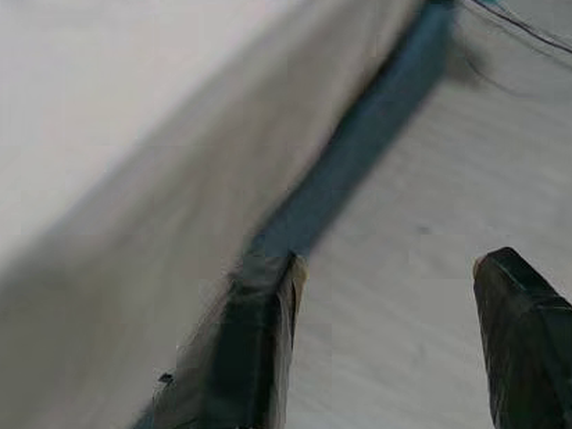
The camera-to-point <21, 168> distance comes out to 46.3 cm.
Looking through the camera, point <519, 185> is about 93.0 cm away.
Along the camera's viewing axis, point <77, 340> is 47.3 cm out.
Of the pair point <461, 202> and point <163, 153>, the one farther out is point <461, 202>.
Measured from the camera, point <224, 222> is 58.2 cm away.
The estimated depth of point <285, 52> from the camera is 56.9 cm.
